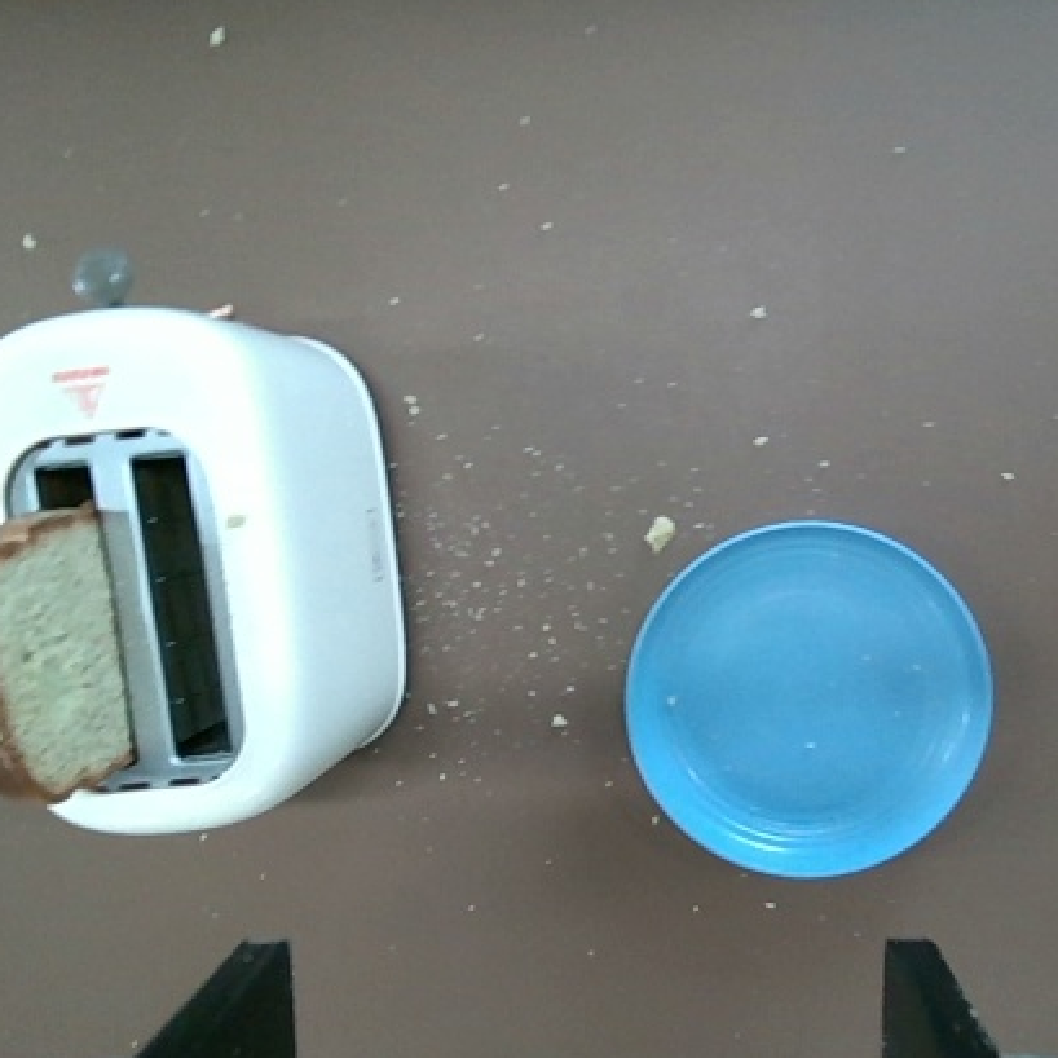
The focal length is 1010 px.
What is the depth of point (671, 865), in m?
0.583
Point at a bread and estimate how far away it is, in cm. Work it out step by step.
Location: (29, 660)
Edge pixels: (7, 522), (50, 801)
Size in pixels = sqrt((50 - 7)^2 + (801 - 522)^2) = 282 px
True size: about 10.5 cm
Depth = focal length * true size / size in pixels = 1010 * 10.5 / 282 = 37.6 cm
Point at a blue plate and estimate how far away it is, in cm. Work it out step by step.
Location: (810, 673)
Edge pixels: (627, 699), (992, 699)
Size in pixels = 992 - 627 = 365 px
True size: about 19.8 cm
Depth = focal length * true size / size in pixels = 1010 * 19.8 / 365 = 54.8 cm
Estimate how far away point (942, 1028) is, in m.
0.121
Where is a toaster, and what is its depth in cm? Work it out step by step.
Location: (218, 441)
Edge pixels: (145, 308), (238, 819)
Size in pixels = sqrt((238 - 145)^2 + (819 - 308)^2) = 519 px
True size: about 21.3 cm
Depth = focal length * true size / size in pixels = 1010 * 21.3 / 519 = 41.5 cm
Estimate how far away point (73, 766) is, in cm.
38.3
